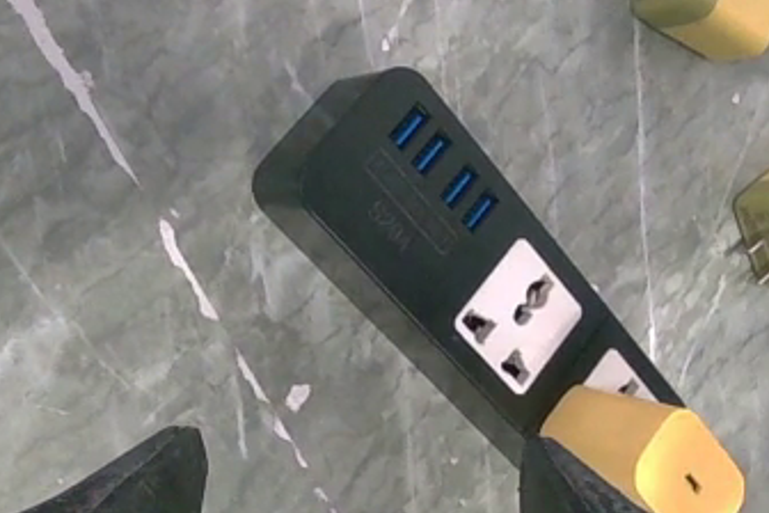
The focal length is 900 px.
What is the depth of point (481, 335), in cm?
25.4
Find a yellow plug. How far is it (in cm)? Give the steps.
Pixel: (655, 452)
Edges: (569, 394), (738, 507)
Apparent size = √((738 − 569)² + (507 − 394)²) = 203 px
Real size ≈ 5.6 cm
Depth = focal length × real size / apparent size = 900 × 5.6 / 203 = 24.8 cm
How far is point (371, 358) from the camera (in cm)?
27.2
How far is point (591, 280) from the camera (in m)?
0.310
